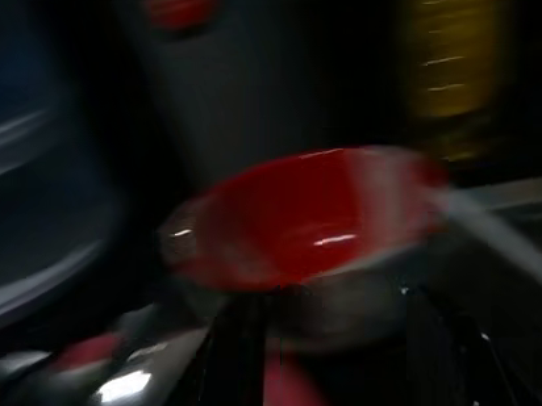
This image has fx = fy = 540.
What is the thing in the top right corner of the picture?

It's a blurry, upright yellow object that looks like a bottle or container.

Does pixel (x=319, y=252) or pixel (x=433, y=4) sit farther from the camera?

pixel (x=433, y=4)

Of pixel (x=311, y=279) and pixel (x=301, y=158), which one is farther from the camera?

pixel (x=301, y=158)

In terms of distance from the camera, by what margin does pixel (x=205, y=79) exceed pixel (x=67, y=393)?

11.1 cm

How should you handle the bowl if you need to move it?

Grip it gently by the rim and keep it level, in case there is something inside.

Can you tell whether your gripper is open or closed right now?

No, the picture is too dark and blurry to tell for sure whether the gripper is open or closed.

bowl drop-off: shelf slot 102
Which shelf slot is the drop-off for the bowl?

Slot 102

Estimate how far from the lens the red bowl at (x=307, y=214) is.

30.7 cm

